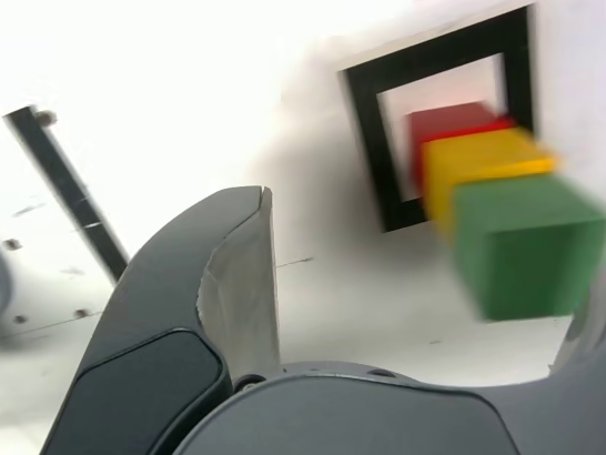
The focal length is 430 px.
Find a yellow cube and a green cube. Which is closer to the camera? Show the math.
Yellow cube: at (503, 153), depth ≈ 18.2 cm
Green cube: at (529, 239), depth ≈ 14.6 cm
Depths: 14.6 < 18.2
Closer: green cube
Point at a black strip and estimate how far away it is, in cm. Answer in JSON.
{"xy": [37, 139], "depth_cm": 25.8}
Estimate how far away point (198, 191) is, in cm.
27.2
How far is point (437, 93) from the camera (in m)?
0.24
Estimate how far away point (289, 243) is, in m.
0.29
